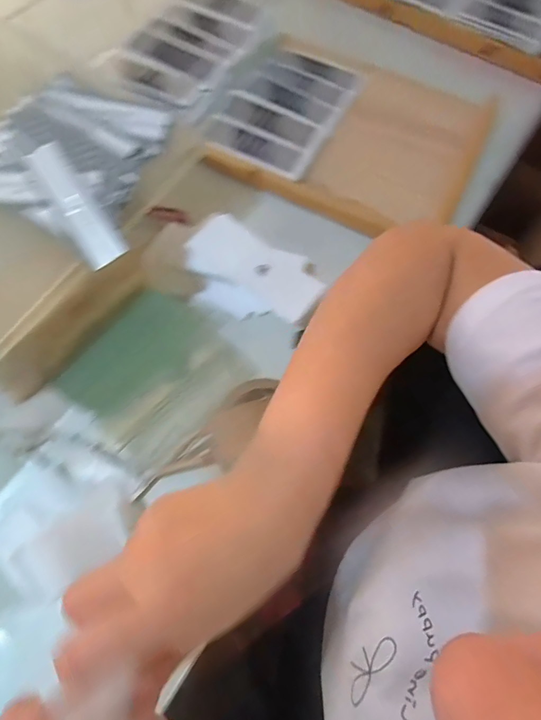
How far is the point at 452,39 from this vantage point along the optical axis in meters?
0.632

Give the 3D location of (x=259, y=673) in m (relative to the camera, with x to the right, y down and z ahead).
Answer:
(-0.012, 0.339, 0.431)

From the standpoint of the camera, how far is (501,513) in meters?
0.259

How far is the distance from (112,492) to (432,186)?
50.5cm

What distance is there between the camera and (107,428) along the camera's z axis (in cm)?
38.0

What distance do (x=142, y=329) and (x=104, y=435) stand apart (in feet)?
0.391

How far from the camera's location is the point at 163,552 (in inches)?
7.66

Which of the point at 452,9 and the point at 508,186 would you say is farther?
the point at 508,186

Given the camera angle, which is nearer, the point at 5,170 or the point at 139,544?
the point at 139,544

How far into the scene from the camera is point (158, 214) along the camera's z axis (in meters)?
0.468

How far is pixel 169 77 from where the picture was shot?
513mm

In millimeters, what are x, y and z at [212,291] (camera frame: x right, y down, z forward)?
(-65, -77, 447)

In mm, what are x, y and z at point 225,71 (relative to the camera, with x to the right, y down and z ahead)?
(-58, -372, 515)

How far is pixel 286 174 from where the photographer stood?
49.8 centimetres

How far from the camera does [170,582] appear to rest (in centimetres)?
18.9

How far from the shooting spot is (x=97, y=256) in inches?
13.09

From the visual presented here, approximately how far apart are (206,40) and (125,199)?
341 mm

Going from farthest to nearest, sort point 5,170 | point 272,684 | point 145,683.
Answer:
point 272,684, point 5,170, point 145,683

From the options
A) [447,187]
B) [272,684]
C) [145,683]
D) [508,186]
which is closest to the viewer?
[145,683]

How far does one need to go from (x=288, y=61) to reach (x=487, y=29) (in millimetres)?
332

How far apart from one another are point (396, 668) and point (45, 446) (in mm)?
334

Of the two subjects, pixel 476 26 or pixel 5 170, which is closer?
pixel 5 170

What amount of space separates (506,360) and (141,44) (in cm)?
58.9
